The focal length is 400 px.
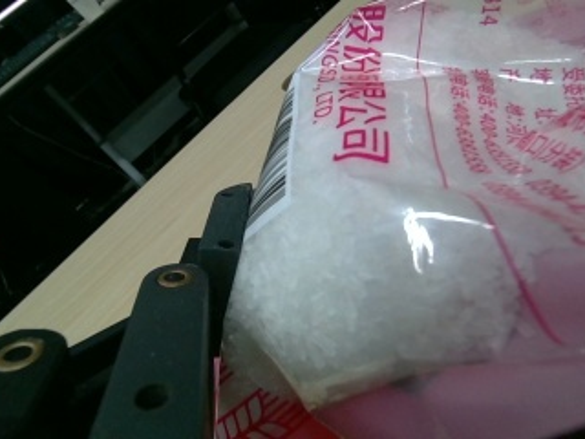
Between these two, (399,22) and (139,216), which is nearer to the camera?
(399,22)

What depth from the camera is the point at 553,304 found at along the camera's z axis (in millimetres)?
57

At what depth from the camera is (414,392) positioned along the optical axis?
6.1 cm

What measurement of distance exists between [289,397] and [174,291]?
3.0 cm

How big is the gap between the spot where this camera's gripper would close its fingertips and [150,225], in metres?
0.315

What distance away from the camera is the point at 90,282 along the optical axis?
14.85 inches

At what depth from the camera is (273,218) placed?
7.7cm

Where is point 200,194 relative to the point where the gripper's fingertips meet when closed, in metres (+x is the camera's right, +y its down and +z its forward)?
(-0.095, -0.026, 0.273)

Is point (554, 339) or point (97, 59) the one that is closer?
point (554, 339)

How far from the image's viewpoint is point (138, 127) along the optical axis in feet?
5.099

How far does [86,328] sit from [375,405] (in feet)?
1.096

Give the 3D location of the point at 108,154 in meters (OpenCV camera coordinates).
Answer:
(-0.716, -0.253, 1.514)

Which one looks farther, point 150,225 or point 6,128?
point 6,128

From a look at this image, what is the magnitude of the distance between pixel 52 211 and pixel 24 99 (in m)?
0.518

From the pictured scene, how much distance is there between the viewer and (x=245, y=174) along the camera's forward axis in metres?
0.366

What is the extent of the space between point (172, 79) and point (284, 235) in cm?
173.5

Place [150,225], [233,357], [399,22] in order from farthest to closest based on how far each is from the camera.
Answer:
[150,225]
[399,22]
[233,357]

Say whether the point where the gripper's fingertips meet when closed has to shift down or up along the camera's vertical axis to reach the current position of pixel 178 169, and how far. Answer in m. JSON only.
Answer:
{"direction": "up", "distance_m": 0.059}

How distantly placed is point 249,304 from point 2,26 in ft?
5.425

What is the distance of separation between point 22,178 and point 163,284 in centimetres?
166.1

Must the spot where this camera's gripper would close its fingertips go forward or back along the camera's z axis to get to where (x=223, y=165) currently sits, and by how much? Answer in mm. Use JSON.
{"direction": "forward", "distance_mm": 285}

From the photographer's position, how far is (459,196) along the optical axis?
0.219 feet

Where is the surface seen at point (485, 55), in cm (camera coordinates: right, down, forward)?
(4.7, -4.0, 9.8)

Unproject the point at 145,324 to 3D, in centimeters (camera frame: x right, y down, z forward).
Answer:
(-2.4, 1.7, 6.3)

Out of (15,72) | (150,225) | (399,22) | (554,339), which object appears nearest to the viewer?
(554,339)

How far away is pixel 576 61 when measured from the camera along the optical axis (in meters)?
0.091

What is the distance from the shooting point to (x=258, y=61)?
44.54 inches
